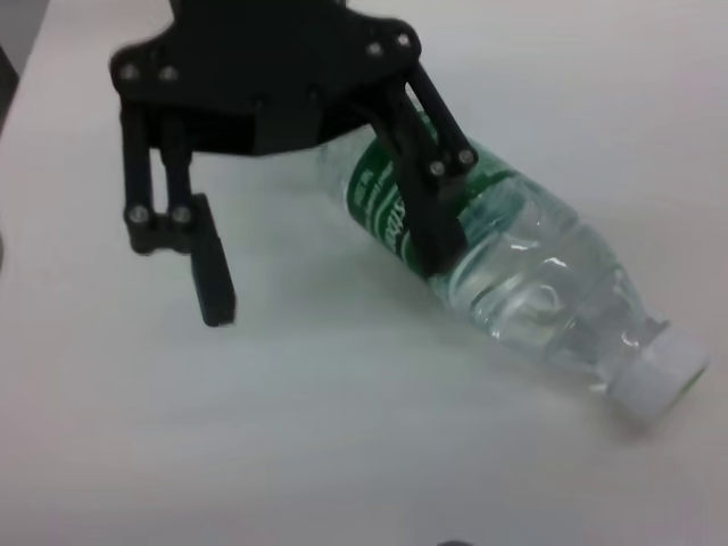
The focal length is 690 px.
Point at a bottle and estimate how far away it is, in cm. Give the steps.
Position in the image: (501, 262)
Edges: (469, 319), (554, 197)
Span in pixels = √((554 − 469)² + (319 − 197)²) = 149 px
Real span ≈ 5.7 cm
Depth = focal length × real span / span in pixels = 690 × 5.7 / 149 = 26.4 cm
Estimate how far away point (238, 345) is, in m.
0.293
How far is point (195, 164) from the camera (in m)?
0.363
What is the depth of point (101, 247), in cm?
33.0
